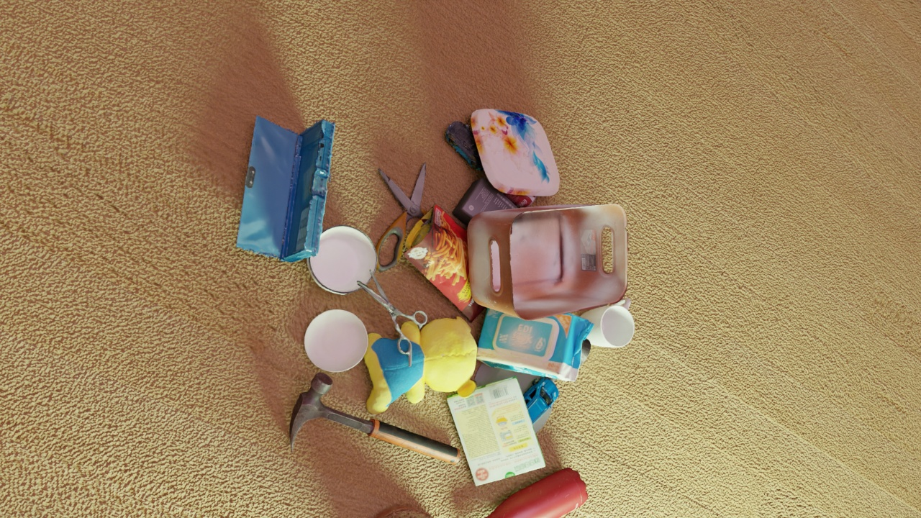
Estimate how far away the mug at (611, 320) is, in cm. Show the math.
Opposite edges: (586, 338), (635, 326)
Actual size ≈ 9.9 cm
Apparent size = √((635 - 586)² + (338 - 326)²) = 50 px
Focal length ≈ 660 px
Distance from the camera = focal length · actual size / apparent size = 660 · 9.9 / 50 = 130.7 cm
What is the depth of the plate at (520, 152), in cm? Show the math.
Opposite edges: (471, 113), (557, 191)
Actual size ≈ 22.3 cm
Apparent size = √((557 - 471)² + (191 - 113)²) = 116 px
Distance from the camera = focal length · actual size / apparent size = 660 · 22.3 / 116 = 126.9 cm
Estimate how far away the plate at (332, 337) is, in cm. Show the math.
Opposite edges: (303, 341), (367, 341)
Actual size ≈ 10.7 cm
Apparent size = 367 - 303 = 64 px
Distance from the camera = focal length · actual size / apparent size = 660 · 10.7 / 64 = 110.3 cm
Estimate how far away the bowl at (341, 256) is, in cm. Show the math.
Opposite edges: (306, 260), (376, 260)
Actual size ≈ 11.8 cm
Apparent size = 376 - 306 = 70 px
Distance from the camera = focal length · actual size / apparent size = 660 · 11.8 / 70 = 111.3 cm
